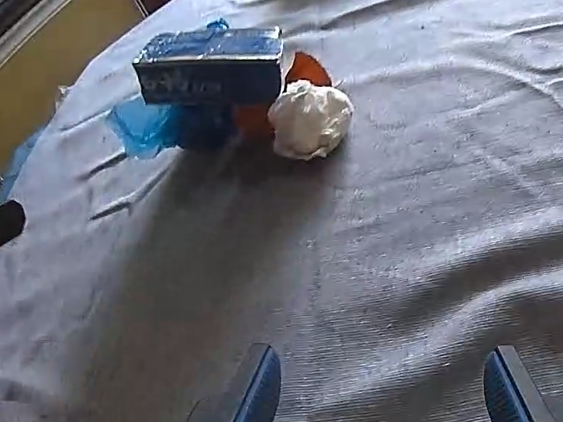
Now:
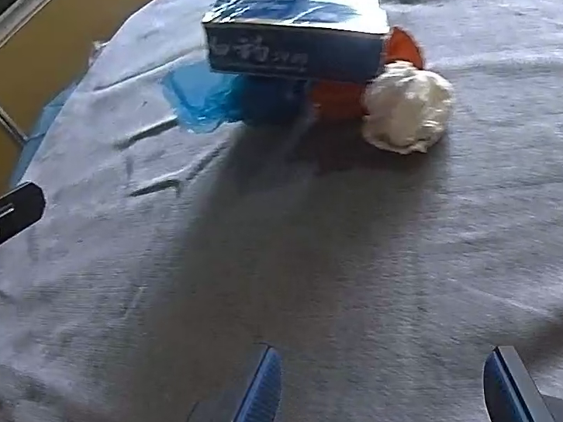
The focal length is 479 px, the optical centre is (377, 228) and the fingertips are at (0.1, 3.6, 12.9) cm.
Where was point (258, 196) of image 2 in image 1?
[193, 209]
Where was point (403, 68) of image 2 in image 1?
[299, 86]
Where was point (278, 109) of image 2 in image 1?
[208, 133]
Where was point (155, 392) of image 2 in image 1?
[108, 381]
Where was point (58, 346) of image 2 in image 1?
[32, 352]
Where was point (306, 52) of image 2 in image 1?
[218, 81]
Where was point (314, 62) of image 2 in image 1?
[226, 89]
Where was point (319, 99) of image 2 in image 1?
[242, 121]
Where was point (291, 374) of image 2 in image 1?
[215, 351]
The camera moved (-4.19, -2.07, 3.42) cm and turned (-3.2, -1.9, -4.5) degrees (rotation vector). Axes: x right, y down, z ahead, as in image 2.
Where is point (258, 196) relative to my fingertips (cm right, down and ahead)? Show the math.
Same point in image 1: (193, 209)
Lens distortion: too large to triangulate
Estimated depth ≈ 26.8 cm
Right of the camera = (x − centre x) × depth / focal length = (258 − 377) × 26.8 / 479 = -6.7 cm
Down from the camera = (y − centre y) × depth / focal length = (196 − 228) × 26.8 / 479 = -1.8 cm
Offset = (right, down, depth) − fingertips = (-6.7, -1.8, 26.8) − (0.1, 3.6, 12.9) = (-6.8, -5.4, 13.9) cm
Would the fingertips close on that exact spot? no
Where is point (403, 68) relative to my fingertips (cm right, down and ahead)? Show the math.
Same point in image 1: (299, 86)
Lens distortion: small
With the camera's turn undone = (299, 86) rotated by (3.2, 1.9, 4.5) degrees = (326, 52)
Shift in x = 326 − 403 = -77 px
Pixels from centre = 326 − 377 = -51 px
Depth = (focal length × move right − pixels from centre × move ahead) / shift = (479 × (-4.19) − (-51) × 3.42) / (-77) = (-2007.01 − (-174.42)) / (-77) = -1832.59 / (-77) = 23.8 cm
Right of the camera ≈ 1.4 cm
Down from the camera ≈ -8.3 cm
Offset = (right, down, depth) − fingertips = (1.4, -8.3, 23.8) − (0.1, 3.6, 12.9) = (1.3, -11.9, 10.9) cm
Would the fingertips close on that exact spot? no
